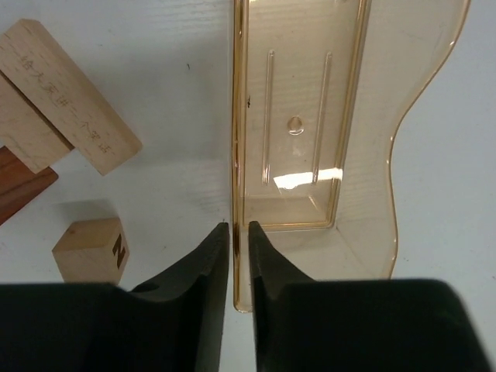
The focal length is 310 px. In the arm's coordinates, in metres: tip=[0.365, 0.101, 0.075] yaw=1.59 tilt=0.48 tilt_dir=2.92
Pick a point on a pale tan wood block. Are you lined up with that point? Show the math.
Pale tan wood block: pixel (35, 62)
Going straight down, the gripper lands at: (232, 189)
Gap right in the image: about -0.090 m
Gap up in the image: about 0.077 m
Image right, in the arm's axes = (cos(yaw), sin(yaw)) = (cos(1.59), sin(1.59)) = (-0.019, 1.000)
Image up, in the arm's axes = (-sin(yaw), cos(yaw)) = (-1.000, -0.019)
Move = gap right * image right + gap up * image up = -0.090 * (-0.019, 1.000) + 0.077 * (-1.000, -0.019) = (-0.075, -0.091) m
New position = tip + move = (0.365, 0.101) + (-0.075, -0.091) = (0.290, 0.010) m
Length of the move = sqrt((-0.075)^2 + (-0.091)^2) = 0.118 m
Lined up (within 0.02 m)? 0.118 >= 0.02, so no
